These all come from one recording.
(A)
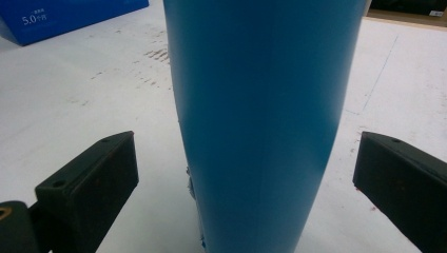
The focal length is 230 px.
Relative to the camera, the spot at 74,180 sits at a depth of 0.061 m.
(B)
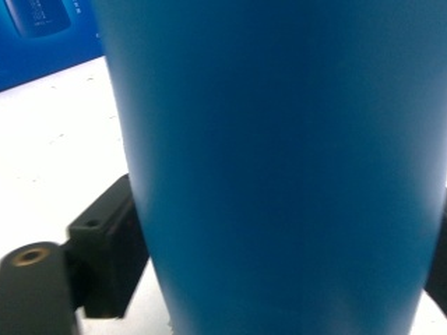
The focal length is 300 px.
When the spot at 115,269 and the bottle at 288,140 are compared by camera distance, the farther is the spot at 115,269.
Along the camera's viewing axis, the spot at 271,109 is 0.041 m out.
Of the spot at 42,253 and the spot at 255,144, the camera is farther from the spot at 42,253.
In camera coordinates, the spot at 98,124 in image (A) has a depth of 0.246 m.
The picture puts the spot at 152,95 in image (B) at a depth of 0.048 m.
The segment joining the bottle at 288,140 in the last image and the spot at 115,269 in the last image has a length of 0.053 m.
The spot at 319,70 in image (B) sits 0.039 m from the camera.
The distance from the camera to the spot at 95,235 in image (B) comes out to 0.068 m.
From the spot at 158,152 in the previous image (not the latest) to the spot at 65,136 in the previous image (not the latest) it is 0.104 m.
